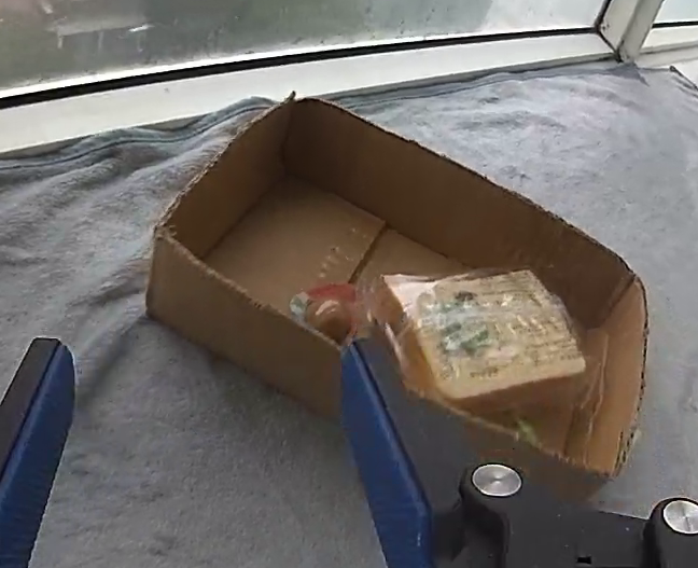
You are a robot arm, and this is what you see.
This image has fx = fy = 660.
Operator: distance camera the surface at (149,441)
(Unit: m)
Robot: Its depth is about 0.290 m.
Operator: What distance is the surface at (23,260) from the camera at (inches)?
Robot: It's roughly 13.0 in from the lens.
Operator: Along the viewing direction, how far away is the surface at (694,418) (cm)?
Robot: I'd say 41.0 cm.
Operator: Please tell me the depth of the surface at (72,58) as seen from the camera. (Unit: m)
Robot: Close to 0.391 m.
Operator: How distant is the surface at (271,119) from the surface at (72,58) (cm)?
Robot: I'd say 14.3 cm.
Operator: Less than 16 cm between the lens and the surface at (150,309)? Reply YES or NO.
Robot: NO
